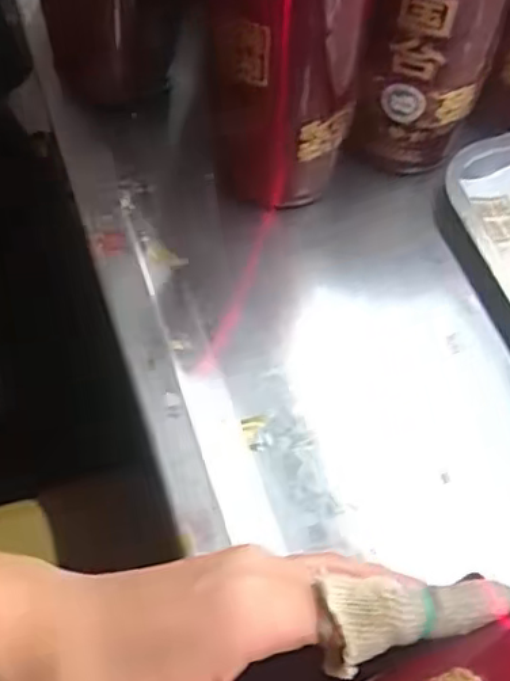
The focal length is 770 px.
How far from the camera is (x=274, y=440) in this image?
1.268 ft

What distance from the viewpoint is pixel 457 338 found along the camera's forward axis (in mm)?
420

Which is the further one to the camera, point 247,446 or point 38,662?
point 247,446

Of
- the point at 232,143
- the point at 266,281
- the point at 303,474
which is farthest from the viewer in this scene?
the point at 232,143

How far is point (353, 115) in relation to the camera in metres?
0.445

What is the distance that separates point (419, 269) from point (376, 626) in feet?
0.819

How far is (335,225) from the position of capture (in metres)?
0.466

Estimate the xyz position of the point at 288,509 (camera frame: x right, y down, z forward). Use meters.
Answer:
(0.016, 0.081, 0.363)

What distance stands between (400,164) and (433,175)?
22 millimetres

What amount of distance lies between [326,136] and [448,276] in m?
0.104

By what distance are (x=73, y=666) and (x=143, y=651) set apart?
0.078 feet

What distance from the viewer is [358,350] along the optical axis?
415mm

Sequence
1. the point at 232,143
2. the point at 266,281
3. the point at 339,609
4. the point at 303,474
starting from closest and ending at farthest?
1. the point at 339,609
2. the point at 303,474
3. the point at 266,281
4. the point at 232,143

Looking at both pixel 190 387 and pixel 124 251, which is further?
pixel 124 251

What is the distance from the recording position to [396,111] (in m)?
0.448

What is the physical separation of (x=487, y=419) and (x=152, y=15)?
30.9 cm

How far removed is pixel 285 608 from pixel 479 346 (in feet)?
0.750

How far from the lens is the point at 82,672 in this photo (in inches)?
9.66

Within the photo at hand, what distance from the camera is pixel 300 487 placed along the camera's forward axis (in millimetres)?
371

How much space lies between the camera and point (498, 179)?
477 mm

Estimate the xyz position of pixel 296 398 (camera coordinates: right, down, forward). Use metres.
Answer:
(0.022, 0.030, 0.399)

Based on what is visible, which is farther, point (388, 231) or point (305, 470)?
point (388, 231)

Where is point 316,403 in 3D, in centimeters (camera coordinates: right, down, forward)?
(3.2, 3.3, 39.8)
